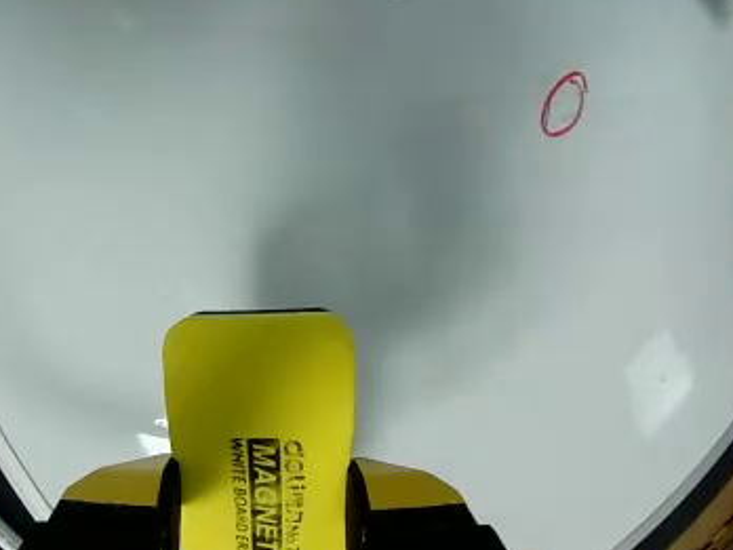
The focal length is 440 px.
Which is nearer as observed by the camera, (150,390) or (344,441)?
(344,441)

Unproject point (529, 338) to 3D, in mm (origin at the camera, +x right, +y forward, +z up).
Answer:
(80, 205, -30)

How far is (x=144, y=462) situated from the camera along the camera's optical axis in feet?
0.311

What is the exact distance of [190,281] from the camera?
181 millimetres

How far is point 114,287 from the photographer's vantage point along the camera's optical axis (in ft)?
0.578

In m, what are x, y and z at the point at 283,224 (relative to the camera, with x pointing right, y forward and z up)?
(-0.035, 0.187, 0.022)

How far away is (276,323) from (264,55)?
14.1 centimetres

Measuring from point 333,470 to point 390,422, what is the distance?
0.093 metres

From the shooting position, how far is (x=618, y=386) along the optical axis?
21.4 cm

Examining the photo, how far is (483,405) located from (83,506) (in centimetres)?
17.5

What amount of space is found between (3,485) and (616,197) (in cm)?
37.8

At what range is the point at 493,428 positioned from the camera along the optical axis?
0.203m

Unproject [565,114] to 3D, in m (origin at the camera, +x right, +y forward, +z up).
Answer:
(0.109, 0.208, 0.081)

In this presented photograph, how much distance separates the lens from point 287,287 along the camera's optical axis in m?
0.188

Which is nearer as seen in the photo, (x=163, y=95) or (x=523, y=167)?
(x=163, y=95)

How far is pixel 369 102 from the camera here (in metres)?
0.192

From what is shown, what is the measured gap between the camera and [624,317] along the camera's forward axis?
0.214 m

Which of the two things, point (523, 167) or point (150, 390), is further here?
point (523, 167)

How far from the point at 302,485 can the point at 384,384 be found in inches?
3.67

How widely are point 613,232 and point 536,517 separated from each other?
0.511 feet

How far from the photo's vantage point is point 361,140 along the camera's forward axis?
0.192 m
